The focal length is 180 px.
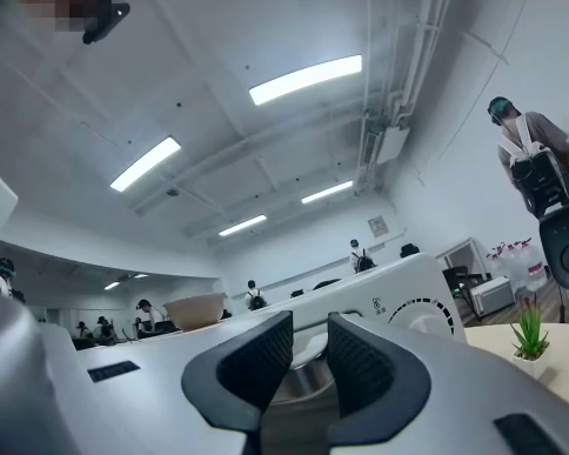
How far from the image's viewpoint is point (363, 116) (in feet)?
7.09

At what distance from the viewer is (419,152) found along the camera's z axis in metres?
2.54

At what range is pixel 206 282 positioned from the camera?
506.3 centimetres

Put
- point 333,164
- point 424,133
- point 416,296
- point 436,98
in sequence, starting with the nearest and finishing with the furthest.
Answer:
point 416,296, point 436,98, point 424,133, point 333,164

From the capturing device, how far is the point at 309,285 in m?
4.35

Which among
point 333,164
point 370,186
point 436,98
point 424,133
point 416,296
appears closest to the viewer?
point 416,296

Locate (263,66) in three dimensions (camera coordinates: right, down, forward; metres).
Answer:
(-0.327, -2.019, 1.805)

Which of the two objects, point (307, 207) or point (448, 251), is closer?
point (448, 251)

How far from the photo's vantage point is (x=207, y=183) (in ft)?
10.94

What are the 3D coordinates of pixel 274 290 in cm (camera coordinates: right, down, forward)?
(-28.6, 167.0, 457.8)

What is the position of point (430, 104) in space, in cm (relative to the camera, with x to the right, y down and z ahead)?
(212.9, -189.4, 180.1)

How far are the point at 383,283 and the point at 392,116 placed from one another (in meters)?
3.17

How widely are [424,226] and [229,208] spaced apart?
14.651 feet

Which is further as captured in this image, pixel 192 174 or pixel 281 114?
pixel 192 174

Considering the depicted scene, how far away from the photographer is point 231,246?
17.120ft

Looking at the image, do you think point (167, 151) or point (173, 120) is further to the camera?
point (173, 120)

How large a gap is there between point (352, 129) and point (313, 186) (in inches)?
63.97

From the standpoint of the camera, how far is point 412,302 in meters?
0.10

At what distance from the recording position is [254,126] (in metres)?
2.57

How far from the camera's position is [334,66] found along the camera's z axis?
1.32 metres

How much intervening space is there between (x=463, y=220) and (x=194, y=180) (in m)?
4.59

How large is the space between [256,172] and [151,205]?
2.23m

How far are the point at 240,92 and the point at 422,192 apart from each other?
3.61m
